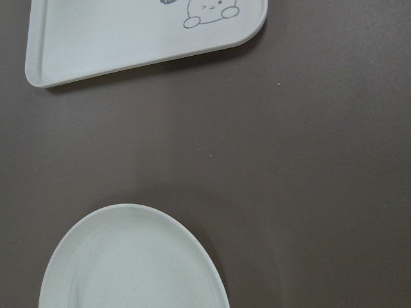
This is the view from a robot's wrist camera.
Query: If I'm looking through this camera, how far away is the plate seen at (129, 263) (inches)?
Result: Roughly 11 inches.
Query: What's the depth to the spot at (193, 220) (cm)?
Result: Depth: 27 centimetres.
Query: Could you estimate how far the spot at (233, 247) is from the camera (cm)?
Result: Roughly 26 centimetres from the viewpoint.
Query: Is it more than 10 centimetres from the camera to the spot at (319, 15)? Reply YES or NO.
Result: YES
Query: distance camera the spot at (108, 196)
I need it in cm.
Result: Looks like 31 centimetres.
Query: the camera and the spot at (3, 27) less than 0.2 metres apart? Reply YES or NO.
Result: NO
